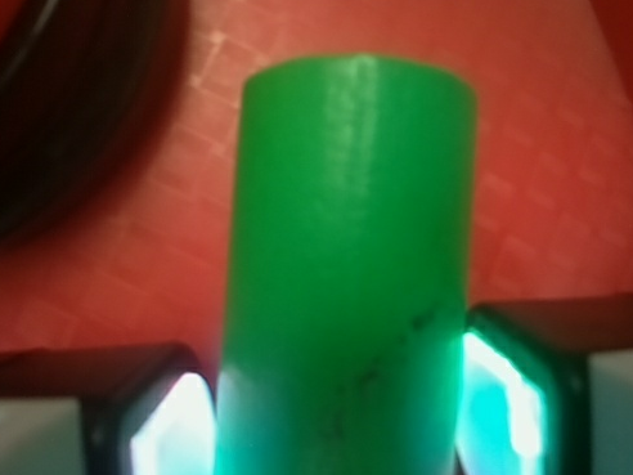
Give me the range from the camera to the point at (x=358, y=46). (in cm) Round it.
7 cm.
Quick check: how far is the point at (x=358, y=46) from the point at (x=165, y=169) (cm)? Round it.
4 cm.
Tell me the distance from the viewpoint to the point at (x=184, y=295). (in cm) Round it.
7 cm.
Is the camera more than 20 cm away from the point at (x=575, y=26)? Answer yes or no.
No.
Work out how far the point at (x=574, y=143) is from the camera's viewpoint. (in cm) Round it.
7 cm.
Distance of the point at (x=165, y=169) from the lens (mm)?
69 mm.
